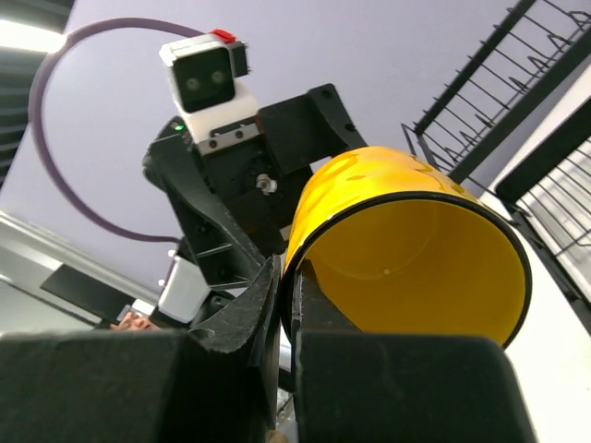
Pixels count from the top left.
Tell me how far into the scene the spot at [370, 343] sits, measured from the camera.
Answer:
Along the camera's viewing axis, the spot at [370, 343] is 1.3 inches out.
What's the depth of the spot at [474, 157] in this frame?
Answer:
Seen from the camera, the spot at [474, 157] lies at a depth of 14.3 inches.
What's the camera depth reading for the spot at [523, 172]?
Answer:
Relative to the camera, the spot at [523, 172] sits at a depth of 22.9 inches.
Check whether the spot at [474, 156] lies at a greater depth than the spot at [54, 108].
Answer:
no
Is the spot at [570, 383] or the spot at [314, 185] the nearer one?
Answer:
Weighing the spot at [570, 383] against the spot at [314, 185] for camera distance, the nearer is the spot at [314, 185].
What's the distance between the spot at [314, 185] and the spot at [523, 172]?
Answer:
A string stretched from the spot at [314, 185] to the spot at [523, 172] would measure 21.7 inches.
